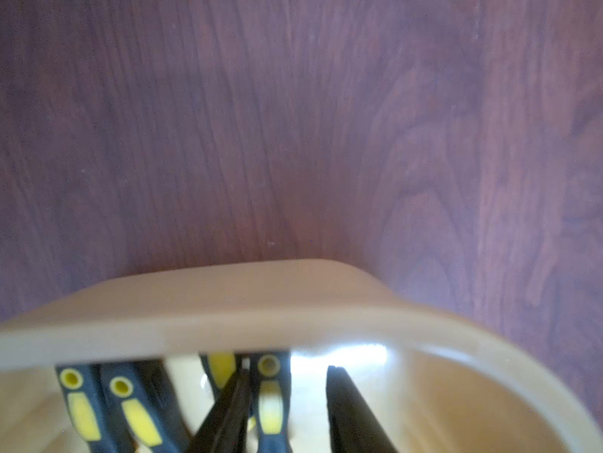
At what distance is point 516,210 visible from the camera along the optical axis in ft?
0.338

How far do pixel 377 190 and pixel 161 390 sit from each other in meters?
0.115

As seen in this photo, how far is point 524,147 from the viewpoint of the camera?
0.325ft

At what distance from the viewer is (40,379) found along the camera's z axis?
0.299 feet

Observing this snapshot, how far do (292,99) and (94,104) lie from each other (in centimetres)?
7.3

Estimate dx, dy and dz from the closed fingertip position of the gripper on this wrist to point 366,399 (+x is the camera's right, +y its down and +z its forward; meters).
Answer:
(0.033, 0.018, 0.018)

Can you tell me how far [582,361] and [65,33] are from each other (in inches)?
9.41

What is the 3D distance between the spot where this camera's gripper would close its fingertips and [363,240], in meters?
0.056

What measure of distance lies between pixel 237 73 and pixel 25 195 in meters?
0.094

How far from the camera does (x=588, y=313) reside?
0.111 meters

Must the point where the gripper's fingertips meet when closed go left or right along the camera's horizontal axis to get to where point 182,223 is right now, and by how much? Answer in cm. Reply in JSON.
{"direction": "left", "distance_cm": 4.3}

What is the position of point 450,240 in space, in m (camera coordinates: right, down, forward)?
(0.059, 0.005, 0.104)

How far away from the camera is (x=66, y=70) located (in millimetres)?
89

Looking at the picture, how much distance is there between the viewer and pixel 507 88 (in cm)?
9.5

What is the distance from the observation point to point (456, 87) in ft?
0.311

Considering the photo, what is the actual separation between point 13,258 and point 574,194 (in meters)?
0.225

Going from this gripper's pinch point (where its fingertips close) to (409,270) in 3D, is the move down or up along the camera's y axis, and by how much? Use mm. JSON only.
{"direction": "up", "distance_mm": 36}

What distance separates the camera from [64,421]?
0.323 ft

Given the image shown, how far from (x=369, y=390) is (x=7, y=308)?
16.0cm

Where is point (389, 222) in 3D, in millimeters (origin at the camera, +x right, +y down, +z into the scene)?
(34, -1, 102)

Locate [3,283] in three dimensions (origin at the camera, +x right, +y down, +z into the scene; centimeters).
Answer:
(-12.6, 2.2, 10.0)

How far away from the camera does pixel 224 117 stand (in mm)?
93
